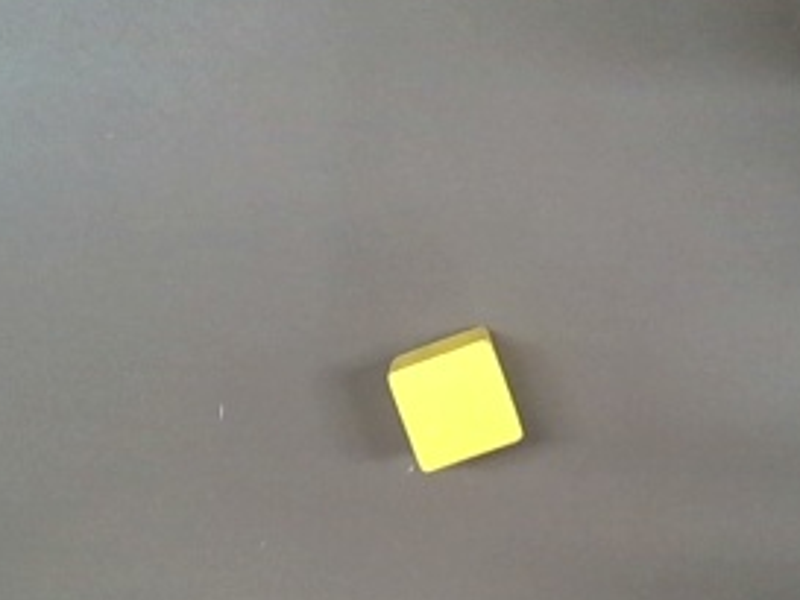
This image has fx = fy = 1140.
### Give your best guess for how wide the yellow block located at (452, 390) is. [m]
It's about 0.048 metres across.

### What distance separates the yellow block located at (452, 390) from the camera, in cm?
About 50.8 centimetres from the camera.

